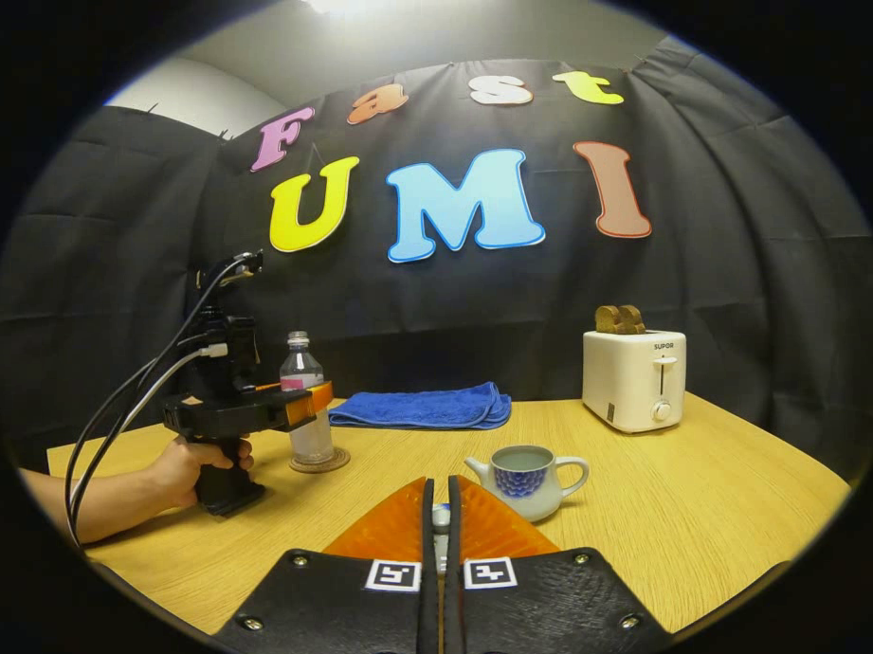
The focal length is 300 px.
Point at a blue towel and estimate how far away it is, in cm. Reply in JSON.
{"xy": [471, 408], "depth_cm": 52.4}
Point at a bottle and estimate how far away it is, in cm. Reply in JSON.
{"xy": [299, 371], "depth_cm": 35.0}
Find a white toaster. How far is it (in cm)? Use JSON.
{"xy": [631, 361], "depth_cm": 36.7}
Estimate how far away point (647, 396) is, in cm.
35.4
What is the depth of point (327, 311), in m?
0.72
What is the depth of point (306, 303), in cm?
73.1
